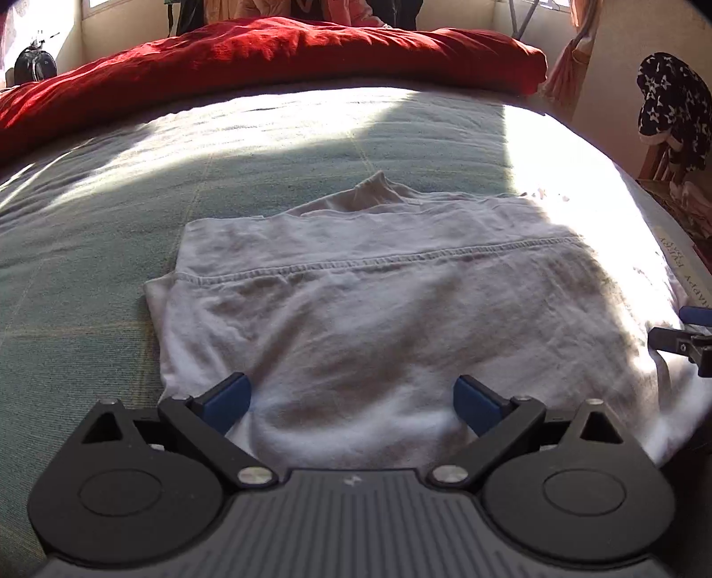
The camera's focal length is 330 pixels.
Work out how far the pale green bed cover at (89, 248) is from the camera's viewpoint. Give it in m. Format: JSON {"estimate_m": 0.211}
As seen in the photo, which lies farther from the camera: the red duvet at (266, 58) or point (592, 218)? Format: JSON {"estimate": "red duvet at (266, 58)"}
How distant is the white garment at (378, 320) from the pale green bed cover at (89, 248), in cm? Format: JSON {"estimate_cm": 24.3}
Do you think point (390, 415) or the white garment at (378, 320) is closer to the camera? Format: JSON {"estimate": "point (390, 415)"}
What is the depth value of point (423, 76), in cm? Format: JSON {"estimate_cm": 60.0}
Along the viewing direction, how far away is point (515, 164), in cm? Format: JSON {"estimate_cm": 33.8}
